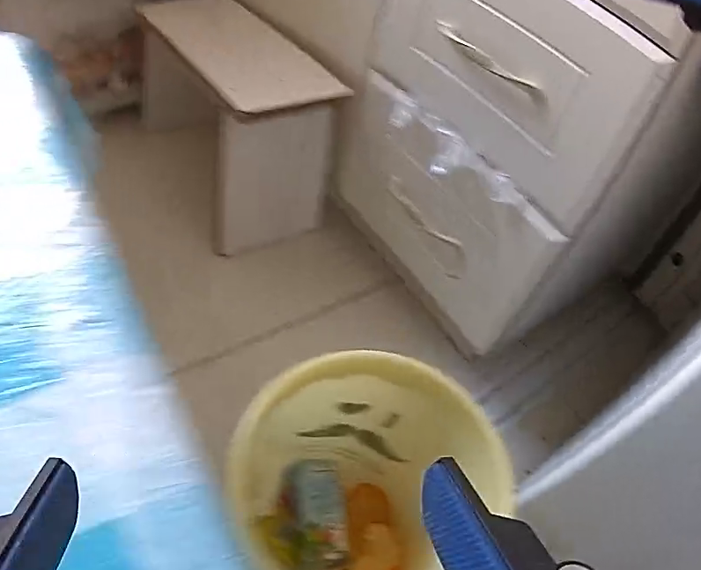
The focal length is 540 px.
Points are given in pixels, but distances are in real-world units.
Tell me the distance between the spot at (261, 87) and the spot at (179, 539). ~606 mm
Please compute the straight-line distance between the spot at (3, 486) and the spot at (463, 87). Straight line: 563 mm.
Which is the more faraway one, the spot at (496, 248) or the spot at (179, 539)? The more distant is the spot at (496, 248).
closest to cam between the spot at (463, 87) and the spot at (3, 486)? the spot at (3, 486)
farther from camera: the spot at (109, 65) or the spot at (55, 5)? The spot at (109, 65) is deeper.
Give an estimate of the distance between the spot at (55, 5) and the spot at (109, 65). That's roughly 157 mm.
Range to the spot at (261, 87)? It's 654 mm away.
